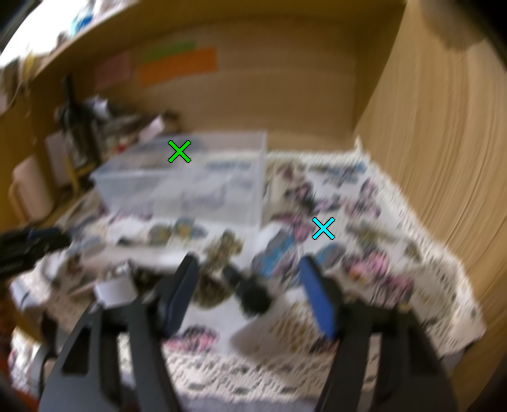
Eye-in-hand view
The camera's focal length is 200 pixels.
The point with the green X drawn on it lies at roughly fifteen inches from the camera.
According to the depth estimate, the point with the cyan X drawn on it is nine inches from the camera.
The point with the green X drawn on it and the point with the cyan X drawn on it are twelve inches apart.
